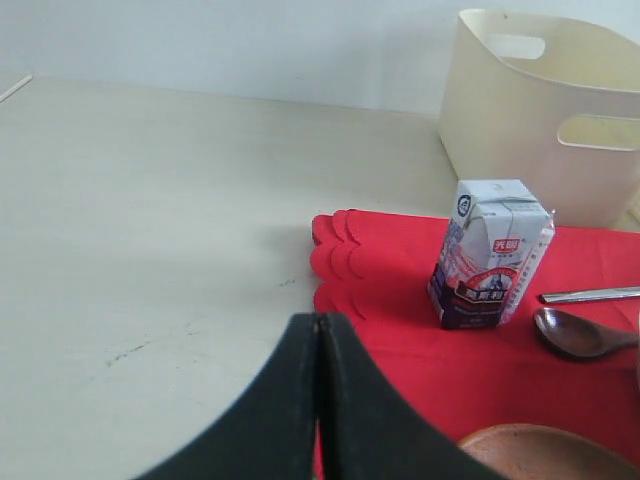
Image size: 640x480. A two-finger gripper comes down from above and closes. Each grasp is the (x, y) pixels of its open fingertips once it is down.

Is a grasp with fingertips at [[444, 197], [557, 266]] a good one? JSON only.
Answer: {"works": true}

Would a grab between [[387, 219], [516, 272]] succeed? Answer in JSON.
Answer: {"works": false, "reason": "slips"}

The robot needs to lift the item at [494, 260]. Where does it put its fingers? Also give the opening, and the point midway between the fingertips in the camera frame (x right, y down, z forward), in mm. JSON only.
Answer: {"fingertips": [[432, 209], [562, 256]], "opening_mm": 85, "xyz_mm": [115, 9, 324]}

